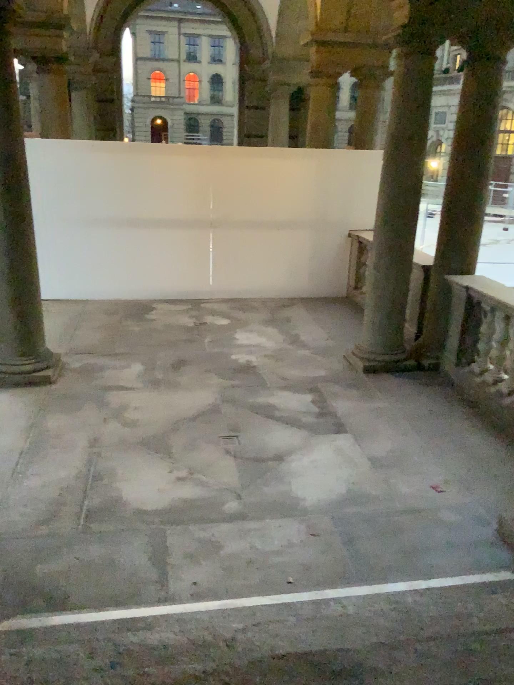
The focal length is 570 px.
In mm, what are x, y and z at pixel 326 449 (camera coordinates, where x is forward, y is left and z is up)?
(4277, -532, -863)

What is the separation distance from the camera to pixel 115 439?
430 cm

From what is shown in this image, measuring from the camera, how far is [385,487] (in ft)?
12.6

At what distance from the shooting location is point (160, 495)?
3.65 metres

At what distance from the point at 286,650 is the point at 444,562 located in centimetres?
133

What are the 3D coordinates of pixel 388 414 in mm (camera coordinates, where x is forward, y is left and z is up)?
(4840, -1127, -680)

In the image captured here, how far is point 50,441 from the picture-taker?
13.8ft

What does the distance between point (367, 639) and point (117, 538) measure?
5.29ft

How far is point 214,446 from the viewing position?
427 cm

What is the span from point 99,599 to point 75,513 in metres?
0.77

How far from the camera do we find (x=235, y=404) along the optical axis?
4969mm

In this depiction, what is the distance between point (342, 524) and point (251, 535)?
22.1 inches

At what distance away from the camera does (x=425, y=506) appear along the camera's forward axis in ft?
11.9

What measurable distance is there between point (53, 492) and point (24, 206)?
2578 millimetres

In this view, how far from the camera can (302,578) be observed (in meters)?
2.94

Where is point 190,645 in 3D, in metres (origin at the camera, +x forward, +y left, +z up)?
(2.24, 0.26, -1.22)

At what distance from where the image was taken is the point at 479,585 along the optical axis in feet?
8.84
